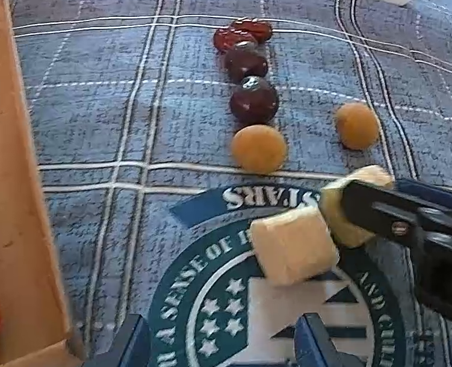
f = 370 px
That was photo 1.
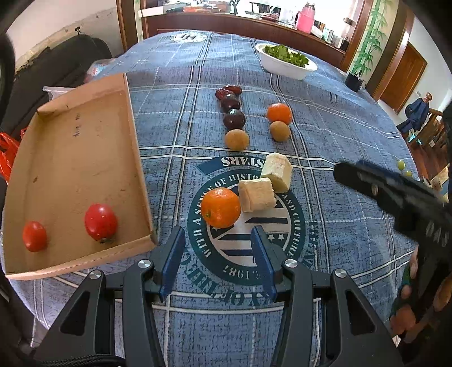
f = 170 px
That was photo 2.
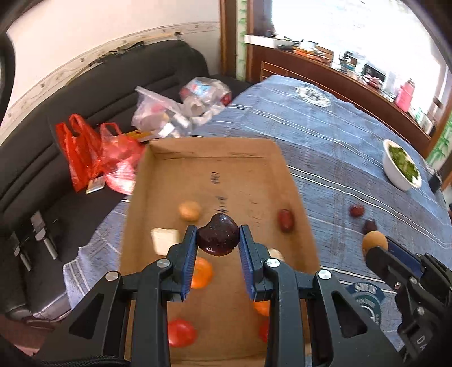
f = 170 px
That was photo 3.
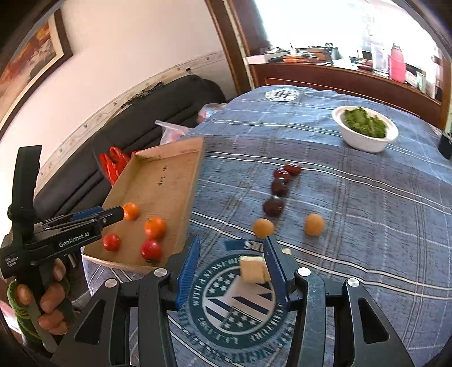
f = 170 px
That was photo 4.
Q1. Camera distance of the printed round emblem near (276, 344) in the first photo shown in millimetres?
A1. approx. 146 mm

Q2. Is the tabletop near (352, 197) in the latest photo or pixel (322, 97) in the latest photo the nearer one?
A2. the tabletop near (352, 197) in the latest photo

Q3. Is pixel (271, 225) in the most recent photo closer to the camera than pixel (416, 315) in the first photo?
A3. nope

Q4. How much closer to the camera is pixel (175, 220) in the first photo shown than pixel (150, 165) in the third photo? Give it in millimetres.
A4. 77 mm

